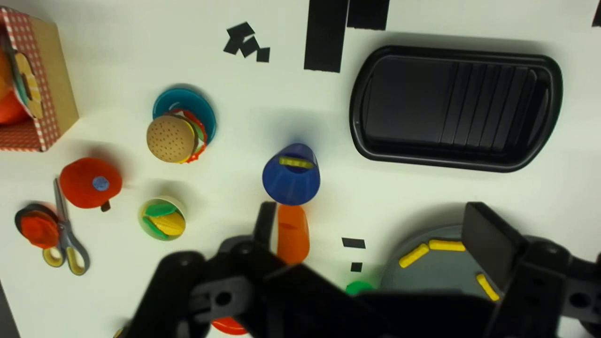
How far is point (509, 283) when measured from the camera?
9.1 centimetres

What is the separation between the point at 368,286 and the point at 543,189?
0.31 m

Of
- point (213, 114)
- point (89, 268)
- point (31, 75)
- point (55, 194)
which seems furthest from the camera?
point (89, 268)

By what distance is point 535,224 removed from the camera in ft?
1.72

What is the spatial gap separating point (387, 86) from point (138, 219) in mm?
448

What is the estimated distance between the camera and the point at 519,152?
47.0cm

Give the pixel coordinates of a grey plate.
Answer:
(429,275)

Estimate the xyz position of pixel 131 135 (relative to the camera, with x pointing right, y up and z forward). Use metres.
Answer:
(-0.274, 0.056, 0.553)

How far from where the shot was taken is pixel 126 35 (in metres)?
0.50

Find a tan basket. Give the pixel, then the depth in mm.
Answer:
(56, 84), 496 mm

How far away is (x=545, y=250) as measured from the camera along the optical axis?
0.372ft

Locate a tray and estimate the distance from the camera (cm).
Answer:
(409, 103), 47.5 cm

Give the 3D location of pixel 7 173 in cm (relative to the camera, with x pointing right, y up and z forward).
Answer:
(-52.4, -0.6, 61.4)

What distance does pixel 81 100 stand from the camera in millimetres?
542

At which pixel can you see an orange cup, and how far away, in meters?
[295,236], 0.523 meters

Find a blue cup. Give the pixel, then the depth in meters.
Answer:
(290, 185), 0.509 meters

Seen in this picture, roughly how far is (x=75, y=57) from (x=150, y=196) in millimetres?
239

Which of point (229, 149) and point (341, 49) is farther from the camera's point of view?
point (229, 149)

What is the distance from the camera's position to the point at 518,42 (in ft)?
1.43

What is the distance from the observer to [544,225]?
52.2cm

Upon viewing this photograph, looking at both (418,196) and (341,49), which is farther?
(418,196)

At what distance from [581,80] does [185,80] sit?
0.54 m
